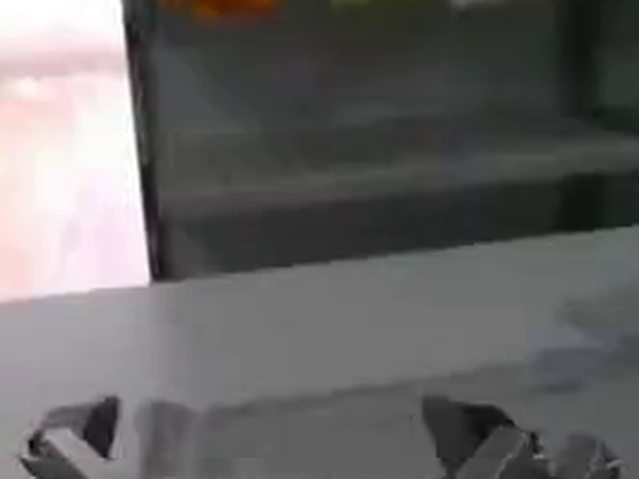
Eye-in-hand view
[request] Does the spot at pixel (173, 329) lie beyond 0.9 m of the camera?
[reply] no
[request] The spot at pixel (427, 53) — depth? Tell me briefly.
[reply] Roughly 1.67 m from the viewpoint.
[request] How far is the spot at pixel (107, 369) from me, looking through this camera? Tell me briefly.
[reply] Looks like 0.57 m.
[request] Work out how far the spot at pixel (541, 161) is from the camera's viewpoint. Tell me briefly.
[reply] 1.38 m from the camera.
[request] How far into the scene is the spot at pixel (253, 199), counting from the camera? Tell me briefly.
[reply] 1.28 m from the camera.
